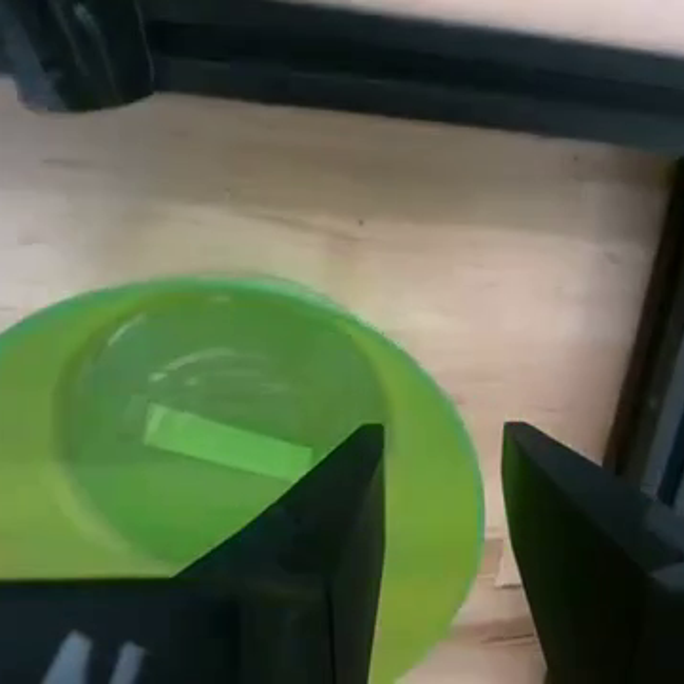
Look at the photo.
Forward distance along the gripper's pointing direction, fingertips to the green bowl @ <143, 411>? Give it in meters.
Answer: 0.052 m
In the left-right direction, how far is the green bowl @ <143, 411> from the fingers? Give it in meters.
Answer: left 0.078 m
